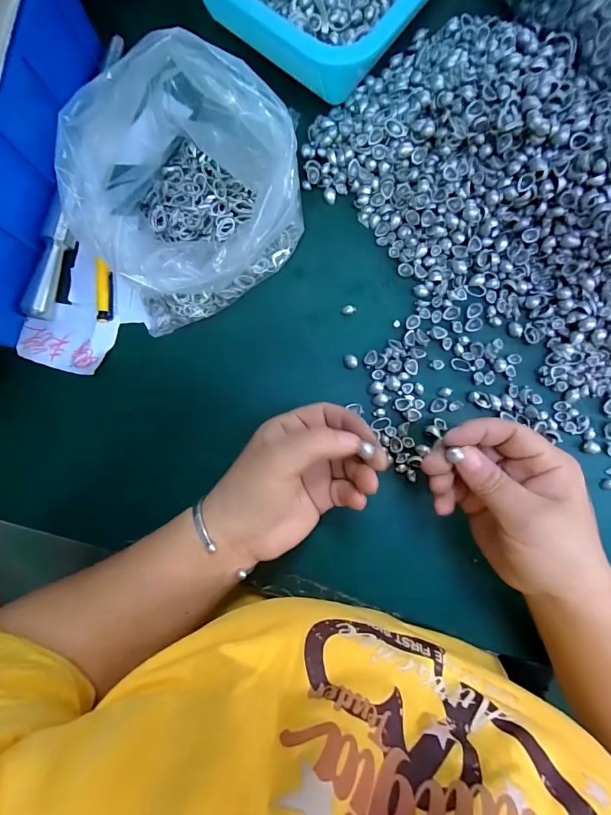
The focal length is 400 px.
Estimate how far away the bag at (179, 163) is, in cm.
27.8
